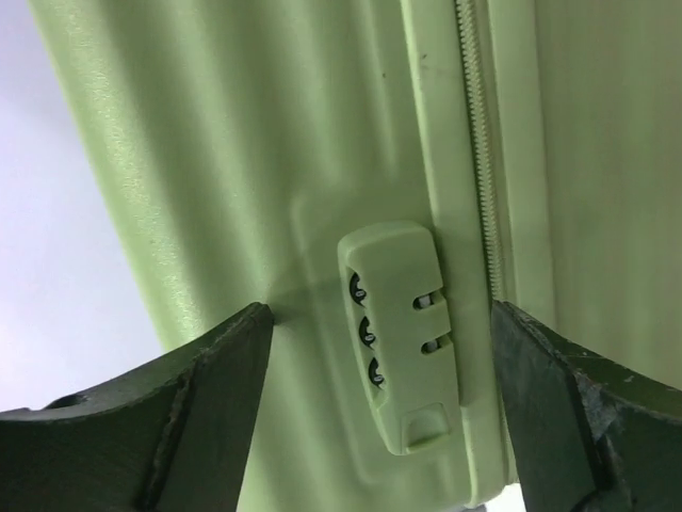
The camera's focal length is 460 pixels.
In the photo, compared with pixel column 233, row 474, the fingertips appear higher.
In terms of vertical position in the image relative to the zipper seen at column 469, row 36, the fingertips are further down.
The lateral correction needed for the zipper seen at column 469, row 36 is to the right.
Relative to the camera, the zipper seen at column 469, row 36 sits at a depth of 12.9 centimeters.
